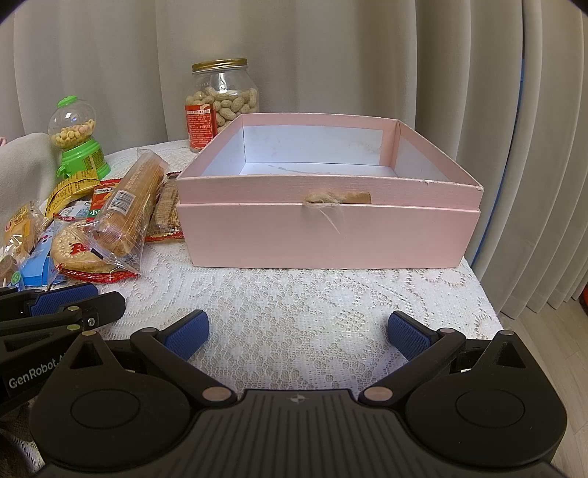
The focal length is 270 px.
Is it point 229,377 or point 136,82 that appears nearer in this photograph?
point 229,377

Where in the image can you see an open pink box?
[331,235]

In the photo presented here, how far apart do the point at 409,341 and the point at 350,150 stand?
24.6cm

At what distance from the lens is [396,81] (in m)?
0.322

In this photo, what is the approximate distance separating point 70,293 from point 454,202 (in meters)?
0.239

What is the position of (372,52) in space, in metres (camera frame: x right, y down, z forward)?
(0.115, -0.309, 0.340)

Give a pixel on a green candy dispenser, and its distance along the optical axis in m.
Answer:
(77,143), 0.293 m

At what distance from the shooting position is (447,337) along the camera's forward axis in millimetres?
80

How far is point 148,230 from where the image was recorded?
0.683ft

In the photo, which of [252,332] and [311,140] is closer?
[252,332]

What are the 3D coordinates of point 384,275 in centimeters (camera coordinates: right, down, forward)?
(5.6, 1.7, 17.4)

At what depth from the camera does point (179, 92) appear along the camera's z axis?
383 millimetres

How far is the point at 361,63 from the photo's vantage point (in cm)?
36.2

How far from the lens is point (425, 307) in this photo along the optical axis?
6.30 inches

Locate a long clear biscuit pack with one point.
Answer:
[132,199]

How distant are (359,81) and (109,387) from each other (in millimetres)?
474

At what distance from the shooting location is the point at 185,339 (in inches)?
4.08

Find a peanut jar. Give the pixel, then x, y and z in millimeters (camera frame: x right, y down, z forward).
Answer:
[221, 99], at (-115, -217, 347)

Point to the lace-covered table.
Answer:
(294, 294)

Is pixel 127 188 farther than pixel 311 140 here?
No

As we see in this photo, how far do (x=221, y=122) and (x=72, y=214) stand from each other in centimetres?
24.5

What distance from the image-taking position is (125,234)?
0.567 feet
